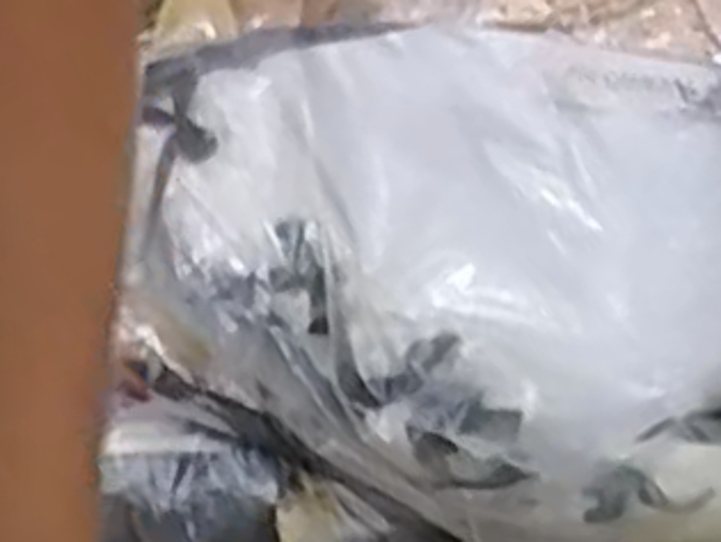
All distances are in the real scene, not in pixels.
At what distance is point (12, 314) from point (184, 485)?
9.00 inches

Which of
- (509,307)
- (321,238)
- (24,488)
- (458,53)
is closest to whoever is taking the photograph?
(24,488)

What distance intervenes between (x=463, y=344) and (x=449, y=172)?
0.121 meters

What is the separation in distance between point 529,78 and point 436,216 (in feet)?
0.444

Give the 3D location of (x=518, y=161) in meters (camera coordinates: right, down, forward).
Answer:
(0.063, -0.044, 0.546)

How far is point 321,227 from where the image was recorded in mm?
510

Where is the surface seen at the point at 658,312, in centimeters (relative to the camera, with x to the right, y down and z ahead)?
(10.4, 1.4, 47.1)

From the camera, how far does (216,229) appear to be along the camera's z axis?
53.5cm

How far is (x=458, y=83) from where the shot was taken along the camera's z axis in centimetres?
61.5

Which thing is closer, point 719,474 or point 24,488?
point 24,488

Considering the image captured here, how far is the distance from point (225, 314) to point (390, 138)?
0.105 meters

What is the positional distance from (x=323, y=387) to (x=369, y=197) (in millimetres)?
83

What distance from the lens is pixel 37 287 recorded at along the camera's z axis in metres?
0.336

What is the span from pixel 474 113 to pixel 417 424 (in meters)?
0.204

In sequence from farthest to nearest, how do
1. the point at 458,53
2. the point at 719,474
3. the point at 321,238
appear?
the point at 458,53
the point at 321,238
the point at 719,474

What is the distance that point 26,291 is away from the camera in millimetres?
335

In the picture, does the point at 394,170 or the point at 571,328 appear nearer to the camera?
the point at 571,328

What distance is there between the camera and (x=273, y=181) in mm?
550

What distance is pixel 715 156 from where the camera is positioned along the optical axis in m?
0.539

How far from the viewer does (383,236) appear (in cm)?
49.6

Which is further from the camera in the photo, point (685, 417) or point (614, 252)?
point (614, 252)

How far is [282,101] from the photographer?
602 millimetres

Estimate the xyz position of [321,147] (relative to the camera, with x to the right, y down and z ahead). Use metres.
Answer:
(-0.016, -0.050, 0.563)
